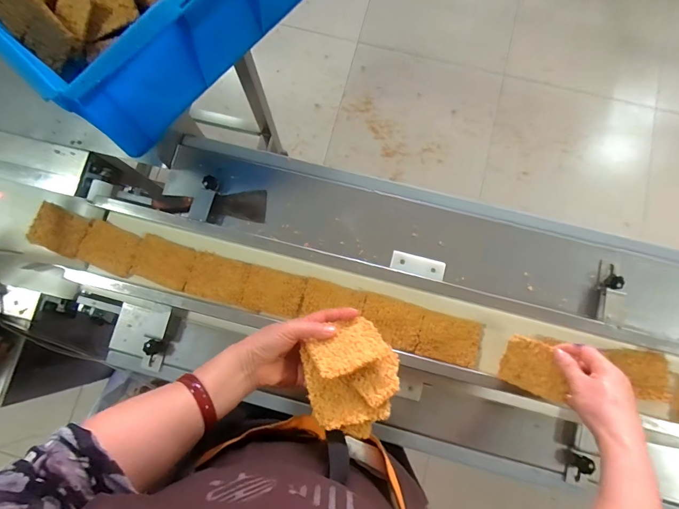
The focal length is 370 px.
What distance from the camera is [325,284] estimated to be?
1.882 feet

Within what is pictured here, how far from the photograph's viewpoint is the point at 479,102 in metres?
1.436

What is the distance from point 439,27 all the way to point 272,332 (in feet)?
4.813

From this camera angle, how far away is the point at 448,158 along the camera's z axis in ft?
4.594

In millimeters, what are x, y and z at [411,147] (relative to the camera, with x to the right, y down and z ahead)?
(272, -404, 1404)

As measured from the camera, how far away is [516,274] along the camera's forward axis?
58.3 cm

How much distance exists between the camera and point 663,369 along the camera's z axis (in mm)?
541

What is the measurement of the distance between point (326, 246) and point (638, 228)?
50.15 inches

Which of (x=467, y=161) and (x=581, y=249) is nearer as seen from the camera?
(x=581, y=249)

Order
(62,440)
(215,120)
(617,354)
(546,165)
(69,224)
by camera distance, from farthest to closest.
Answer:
1. (215,120)
2. (546,165)
3. (69,224)
4. (617,354)
5. (62,440)

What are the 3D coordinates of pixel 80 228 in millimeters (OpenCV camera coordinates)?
(-411, -41, 592)

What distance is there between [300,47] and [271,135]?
0.494 meters

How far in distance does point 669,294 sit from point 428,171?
922 millimetres

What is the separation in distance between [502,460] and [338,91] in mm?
1323

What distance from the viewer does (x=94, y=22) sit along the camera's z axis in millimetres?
533

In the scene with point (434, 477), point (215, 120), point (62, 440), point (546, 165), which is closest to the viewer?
point (62, 440)

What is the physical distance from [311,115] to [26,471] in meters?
1.358

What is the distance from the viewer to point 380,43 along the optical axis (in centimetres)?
144.7

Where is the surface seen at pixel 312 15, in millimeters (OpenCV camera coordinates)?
(-103, -897, 1400)

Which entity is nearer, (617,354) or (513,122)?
(617,354)

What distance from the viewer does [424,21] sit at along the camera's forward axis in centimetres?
144.1

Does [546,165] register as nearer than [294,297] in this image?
No

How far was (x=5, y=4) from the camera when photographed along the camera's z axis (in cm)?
55.4
